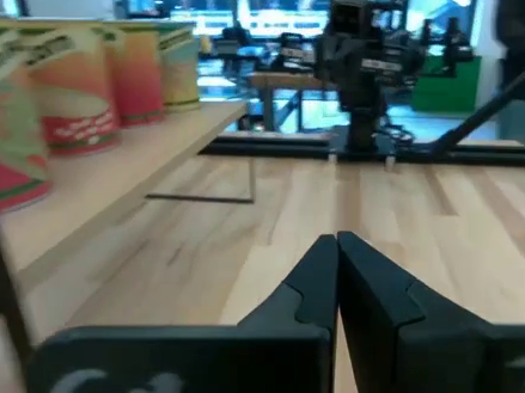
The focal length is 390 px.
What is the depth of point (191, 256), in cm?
43.8
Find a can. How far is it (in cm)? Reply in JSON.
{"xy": [67, 63], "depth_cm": 27.6}
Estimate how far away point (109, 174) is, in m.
0.256
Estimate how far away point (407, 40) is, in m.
0.549
